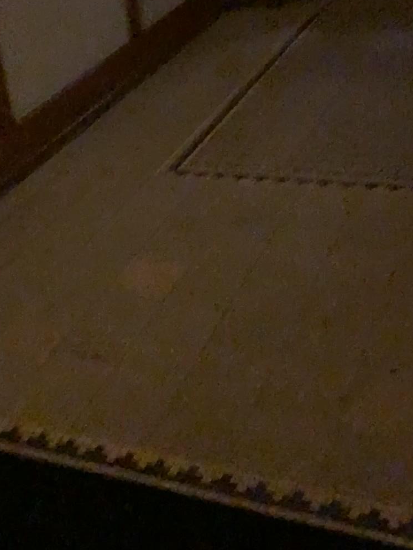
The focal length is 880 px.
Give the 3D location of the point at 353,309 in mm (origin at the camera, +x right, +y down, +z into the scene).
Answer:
(401, 93, 2489)

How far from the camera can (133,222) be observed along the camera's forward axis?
119 inches

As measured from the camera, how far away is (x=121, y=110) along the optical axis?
13.0 ft

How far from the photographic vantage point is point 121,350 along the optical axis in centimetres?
240

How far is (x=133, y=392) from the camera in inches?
88.3

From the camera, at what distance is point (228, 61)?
4419mm

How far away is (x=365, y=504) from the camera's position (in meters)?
1.88

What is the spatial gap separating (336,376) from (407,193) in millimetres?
1008

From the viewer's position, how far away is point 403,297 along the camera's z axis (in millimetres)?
2524

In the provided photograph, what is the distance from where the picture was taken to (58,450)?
208cm

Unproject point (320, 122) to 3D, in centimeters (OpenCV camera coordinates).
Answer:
(46, -62, 362)

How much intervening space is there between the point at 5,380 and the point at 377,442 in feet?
3.13

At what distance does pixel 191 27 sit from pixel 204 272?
2.58 m

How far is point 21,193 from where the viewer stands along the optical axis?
10.8 feet

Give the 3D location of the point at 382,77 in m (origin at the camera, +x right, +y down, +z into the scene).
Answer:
(0.79, -0.89, 4.01)
